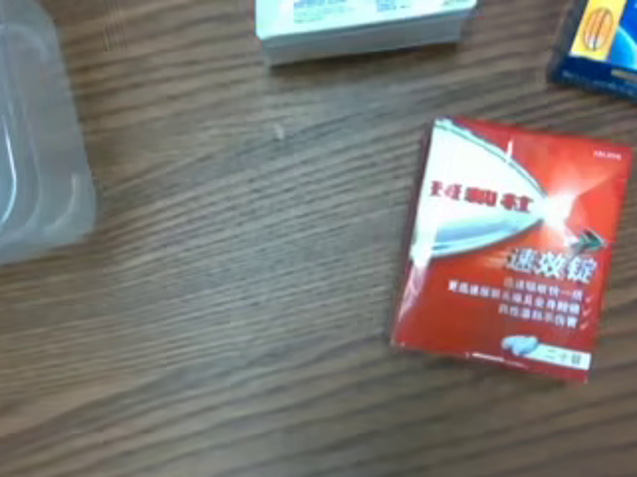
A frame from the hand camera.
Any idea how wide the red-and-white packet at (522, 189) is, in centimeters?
6.9 centimeters

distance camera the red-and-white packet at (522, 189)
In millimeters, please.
234 millimeters

